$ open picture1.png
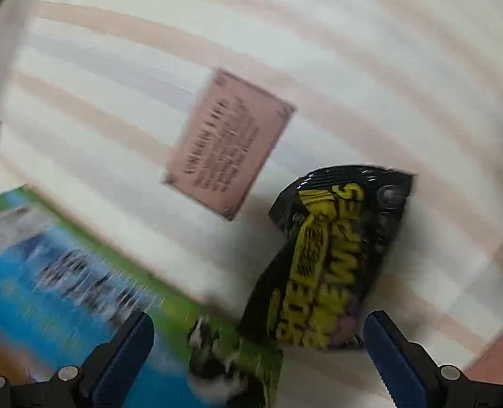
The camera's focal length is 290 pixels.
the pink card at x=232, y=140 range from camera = 5.2 in.
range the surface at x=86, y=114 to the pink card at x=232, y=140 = 3.7 in.
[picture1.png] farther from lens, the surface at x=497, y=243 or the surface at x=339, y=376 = The surface at x=339, y=376.
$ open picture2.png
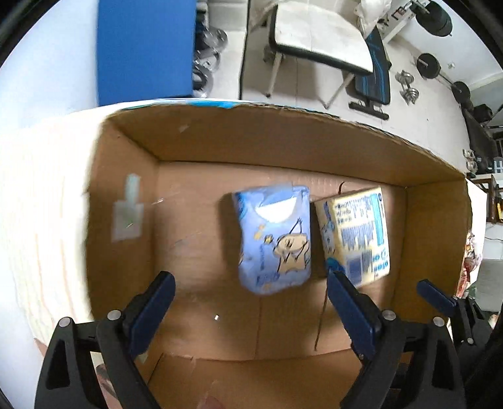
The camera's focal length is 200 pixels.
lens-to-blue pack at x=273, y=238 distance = 6.7 in.
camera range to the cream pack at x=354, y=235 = 6.5 in.
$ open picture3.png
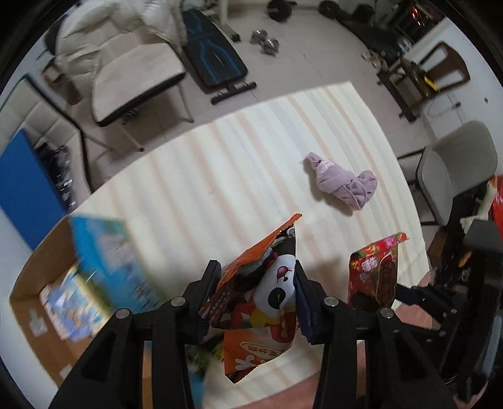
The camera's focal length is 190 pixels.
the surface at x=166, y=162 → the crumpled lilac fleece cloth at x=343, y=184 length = 9.6 in.
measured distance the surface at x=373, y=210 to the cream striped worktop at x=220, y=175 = 10.1 in.
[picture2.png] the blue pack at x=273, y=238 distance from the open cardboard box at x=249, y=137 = 3.5 in.
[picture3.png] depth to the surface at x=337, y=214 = 10.7 in.
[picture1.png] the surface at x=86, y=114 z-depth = 5.7 in.
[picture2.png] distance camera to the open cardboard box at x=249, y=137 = 5.2 in.
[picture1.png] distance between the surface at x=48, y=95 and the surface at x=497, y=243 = 11.4 in.
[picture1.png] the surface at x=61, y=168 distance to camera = 6.2 in.
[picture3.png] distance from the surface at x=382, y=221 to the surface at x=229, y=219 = 10.3 in.
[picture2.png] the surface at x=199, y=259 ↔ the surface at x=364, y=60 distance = 35.0 in.
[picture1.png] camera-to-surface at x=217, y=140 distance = 5.2 in.
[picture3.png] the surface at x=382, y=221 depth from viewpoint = 11.2 in.
